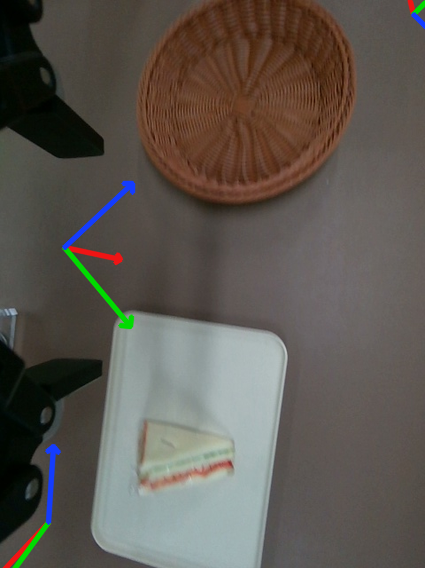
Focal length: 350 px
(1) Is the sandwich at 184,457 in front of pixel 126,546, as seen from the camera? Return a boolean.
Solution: true
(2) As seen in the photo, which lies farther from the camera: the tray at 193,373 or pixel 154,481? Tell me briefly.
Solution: the tray at 193,373
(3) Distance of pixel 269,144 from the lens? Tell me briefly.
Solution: Looks like 48.9 centimeters.
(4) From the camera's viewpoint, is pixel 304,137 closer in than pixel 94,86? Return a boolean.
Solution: true
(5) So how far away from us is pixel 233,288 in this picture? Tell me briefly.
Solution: Close to 51.0 centimeters.
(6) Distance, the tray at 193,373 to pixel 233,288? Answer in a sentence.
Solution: They're about 14.1 centimeters apart.
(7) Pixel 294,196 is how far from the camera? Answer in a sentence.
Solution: It's about 49.2 centimeters away.
